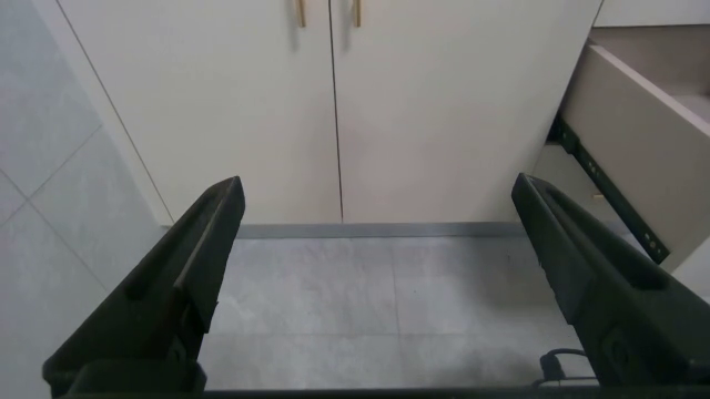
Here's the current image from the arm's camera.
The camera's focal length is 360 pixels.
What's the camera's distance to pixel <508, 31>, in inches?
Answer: 23
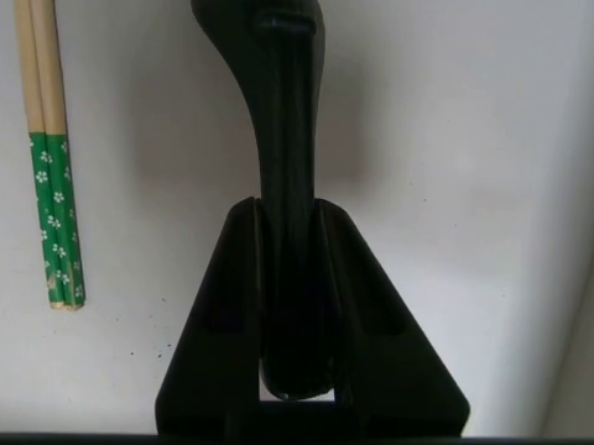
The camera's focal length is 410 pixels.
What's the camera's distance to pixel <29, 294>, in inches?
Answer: 7
